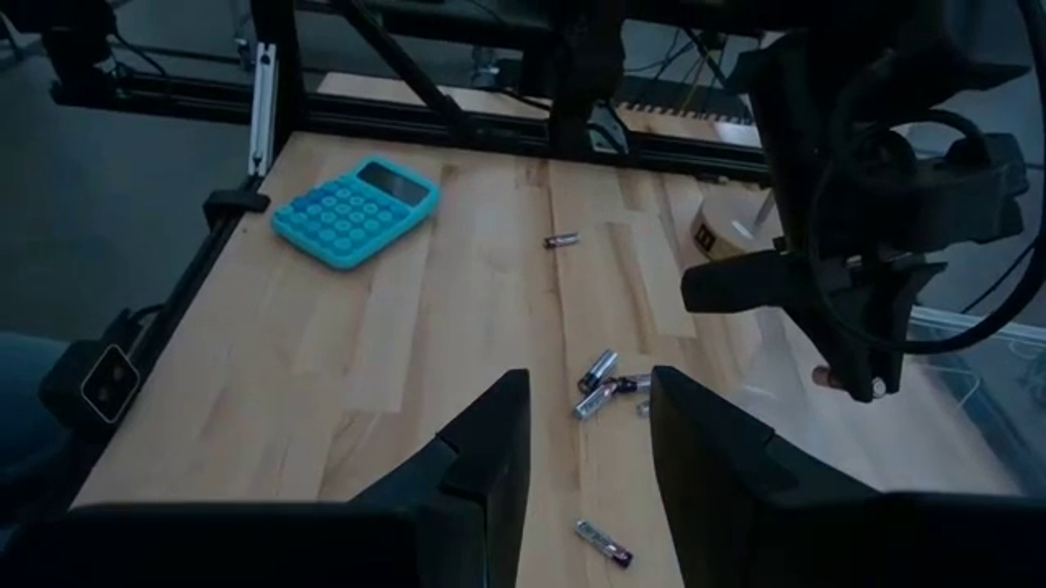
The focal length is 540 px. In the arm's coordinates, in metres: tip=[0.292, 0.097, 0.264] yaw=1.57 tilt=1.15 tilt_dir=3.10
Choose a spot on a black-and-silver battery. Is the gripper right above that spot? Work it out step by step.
Black-and-silver battery: at (605, 365)
Spot straight below the gripper: below the image
Offset right in the image ≈ 0.085 m
Offset up in the image ≈ 0.227 m
Image right, in the arm's axes = (cos(yaw), sin(yaw)) = (cos(1.57), sin(1.57)) = (0.001, 1.000)
Image up, in the arm's axes = (-sin(yaw), cos(yaw)) = (-1.000, 0.001)
Move = offset right × image right + offset up × image up = 0.085 × (0.001, 1.000) + 0.227 × (-1.000, 0.001) = (-0.227, 0.085) m
Goal = tip + move = (0.292, 0.097) + (-0.227, 0.085) = (0.065, 0.182) m
Distance to move = √((-0.227)² + 0.085²) = 0.242 m
Lined up (within 0.02 m)? 0.242 ≥ 0.02, so no
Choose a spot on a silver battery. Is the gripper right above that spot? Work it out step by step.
Silver battery: at (597, 399)
Spot straight below the gripper: below the image
Offset right in the image ≈ 0.076 m
Offset up in the image ≈ 0.192 m
Image right, in the arm's axes = (cos(yaw), sin(yaw)) = (cos(1.57), sin(1.57)) = (0.001, 1.000)
Image up, in the arm's axes = (-sin(yaw), cos(yaw)) = (-1.000, 0.001)
Move = offset right × image right + offset up × image up = 0.076 × (0.001, 1.000) + 0.192 × (-1.000, 0.001) = (-0.192, 0.076) m
Goal = tip + move = (0.292, 0.097) + (-0.192, 0.076) = (0.100, 0.173) m
Distance to move = √((-0.192)² + 0.076²) = 0.206 m
Lined up (within 0.02 m)? 0.206 ≥ 0.02, so no
